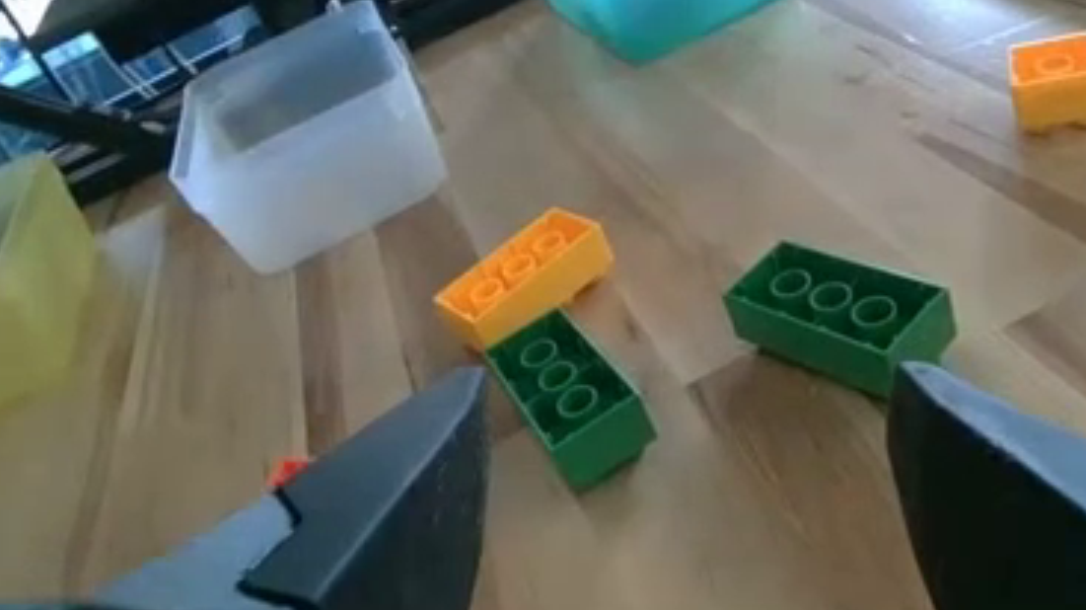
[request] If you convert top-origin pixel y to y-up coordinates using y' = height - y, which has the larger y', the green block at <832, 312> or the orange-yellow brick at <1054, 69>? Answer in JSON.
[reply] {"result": "the orange-yellow brick"}
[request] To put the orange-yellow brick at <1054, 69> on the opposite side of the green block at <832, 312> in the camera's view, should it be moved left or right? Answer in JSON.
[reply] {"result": "left"}
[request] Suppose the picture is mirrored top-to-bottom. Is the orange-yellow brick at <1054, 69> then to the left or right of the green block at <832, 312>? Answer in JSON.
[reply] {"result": "right"}
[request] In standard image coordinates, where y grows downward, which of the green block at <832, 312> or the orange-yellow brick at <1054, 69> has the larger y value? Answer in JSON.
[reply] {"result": "the green block"}
